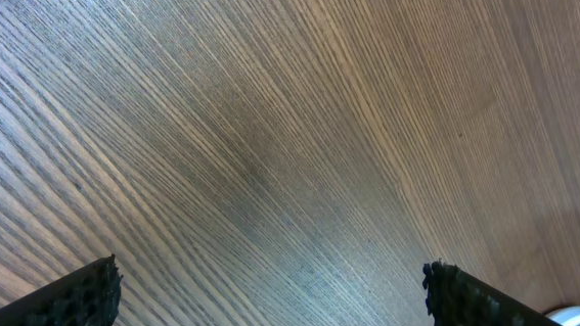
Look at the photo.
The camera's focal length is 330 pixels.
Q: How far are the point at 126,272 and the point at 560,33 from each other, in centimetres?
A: 33.4 cm
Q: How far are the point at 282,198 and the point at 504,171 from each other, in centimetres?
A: 18.7 cm
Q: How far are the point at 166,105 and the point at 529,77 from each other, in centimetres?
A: 25.5 cm
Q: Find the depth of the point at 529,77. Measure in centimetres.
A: 24.8 cm
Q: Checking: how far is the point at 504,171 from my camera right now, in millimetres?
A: 266 mm
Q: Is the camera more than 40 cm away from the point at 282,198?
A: No
